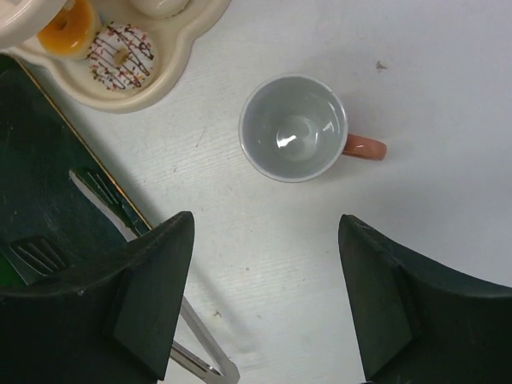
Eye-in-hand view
Q: To slide the sprinkled donut at (122, 50) to the nearest side edge of the photo, which way should it move, right or left?
A: left
Q: In the camera image, which side of the sprinkled donut at (122, 50), left or right, is the one farther from the gripper?
A: left
Q: Which side edge of the image is the dark green tray at (43, 203) not close to, left or right?
A: right
